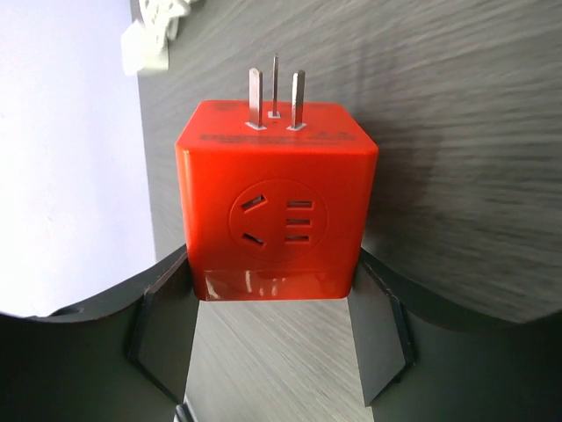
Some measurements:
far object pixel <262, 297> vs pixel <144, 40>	pixel <144, 40>
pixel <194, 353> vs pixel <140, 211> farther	pixel <140, 211>
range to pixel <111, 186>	65 cm
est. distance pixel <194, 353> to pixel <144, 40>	40 cm
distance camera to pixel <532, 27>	9 cm
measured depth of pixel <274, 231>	11 cm
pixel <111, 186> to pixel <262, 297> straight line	62 cm
